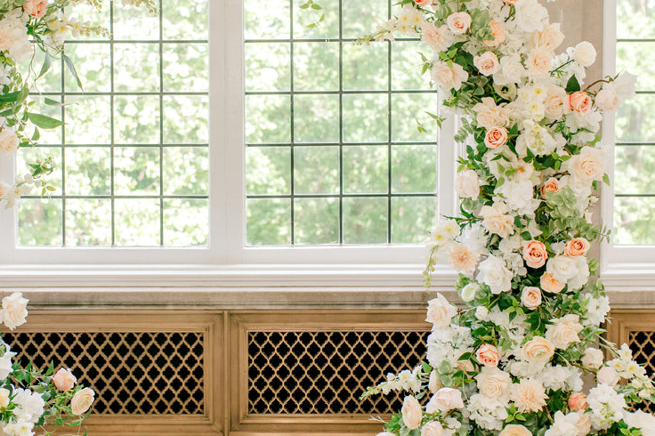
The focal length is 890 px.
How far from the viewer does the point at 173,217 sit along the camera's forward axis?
14.7 feet

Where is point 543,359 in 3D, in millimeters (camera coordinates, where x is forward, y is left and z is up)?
(3197, -743, -490)

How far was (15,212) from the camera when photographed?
4370mm

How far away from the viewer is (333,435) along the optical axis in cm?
427

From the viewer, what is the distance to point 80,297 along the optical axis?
411 centimetres

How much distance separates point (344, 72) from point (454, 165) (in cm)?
72

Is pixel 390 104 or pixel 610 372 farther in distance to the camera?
pixel 390 104

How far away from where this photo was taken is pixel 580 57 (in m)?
3.16

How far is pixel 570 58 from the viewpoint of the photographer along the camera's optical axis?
329cm

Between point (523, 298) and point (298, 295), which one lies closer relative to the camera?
point (523, 298)

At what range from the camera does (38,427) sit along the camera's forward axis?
4.16 meters

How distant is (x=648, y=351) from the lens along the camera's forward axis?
439 centimetres

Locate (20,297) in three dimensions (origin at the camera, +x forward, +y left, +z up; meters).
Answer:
(3.22, 1.13, -0.29)

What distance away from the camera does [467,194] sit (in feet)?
10.8

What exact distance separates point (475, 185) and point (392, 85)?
134 cm

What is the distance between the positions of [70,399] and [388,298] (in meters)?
1.53

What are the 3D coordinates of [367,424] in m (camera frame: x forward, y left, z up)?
(4.30, -0.19, -0.97)

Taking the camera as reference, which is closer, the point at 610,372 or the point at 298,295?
the point at 610,372

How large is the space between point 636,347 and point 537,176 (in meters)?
1.55

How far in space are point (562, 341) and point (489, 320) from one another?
26cm

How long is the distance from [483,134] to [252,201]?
5.14ft
